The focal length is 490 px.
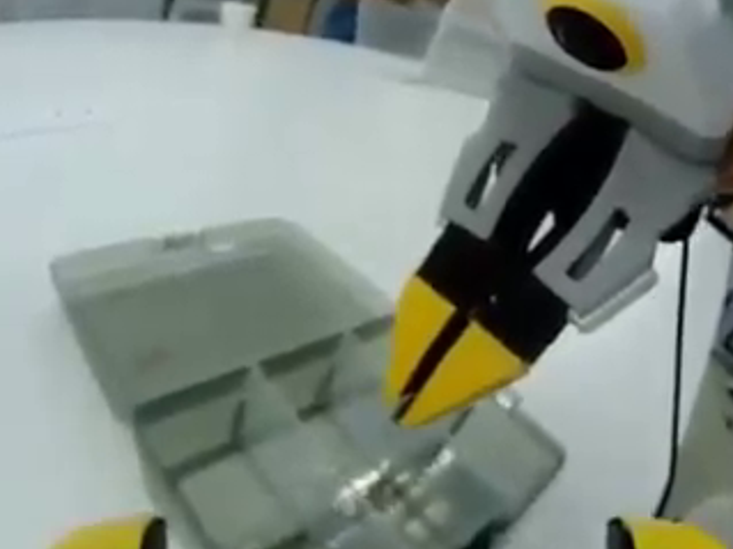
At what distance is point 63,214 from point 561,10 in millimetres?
335

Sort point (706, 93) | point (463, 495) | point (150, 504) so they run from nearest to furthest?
point (706, 93) < point (150, 504) < point (463, 495)

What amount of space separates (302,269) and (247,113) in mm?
338

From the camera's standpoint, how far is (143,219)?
330 millimetres

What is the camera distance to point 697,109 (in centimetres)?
9.4

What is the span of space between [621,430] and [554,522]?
0.415ft

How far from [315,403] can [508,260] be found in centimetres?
13.8

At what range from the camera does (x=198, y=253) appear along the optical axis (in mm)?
289

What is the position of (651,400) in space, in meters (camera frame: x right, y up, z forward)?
(0.253, -0.107, 0.369)

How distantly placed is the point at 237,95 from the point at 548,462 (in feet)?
1.93

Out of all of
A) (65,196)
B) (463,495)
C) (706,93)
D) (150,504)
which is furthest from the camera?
(65,196)

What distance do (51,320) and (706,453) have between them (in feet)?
7.39

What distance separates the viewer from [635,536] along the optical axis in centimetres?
8.9

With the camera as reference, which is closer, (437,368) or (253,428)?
(437,368)

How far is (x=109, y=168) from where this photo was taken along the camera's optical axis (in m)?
0.37

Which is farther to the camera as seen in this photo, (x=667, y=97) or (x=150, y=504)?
(x=150, y=504)

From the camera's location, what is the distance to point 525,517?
0.758ft

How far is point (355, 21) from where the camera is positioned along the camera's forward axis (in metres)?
1.45

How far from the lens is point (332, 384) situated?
244 millimetres

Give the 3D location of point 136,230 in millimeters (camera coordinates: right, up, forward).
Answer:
(-161, 33, 316)

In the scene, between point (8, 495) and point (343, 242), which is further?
point (343, 242)

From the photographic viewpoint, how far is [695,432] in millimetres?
1708

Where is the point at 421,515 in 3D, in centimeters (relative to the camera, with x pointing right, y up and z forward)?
(2.6, -11.6, 21.5)
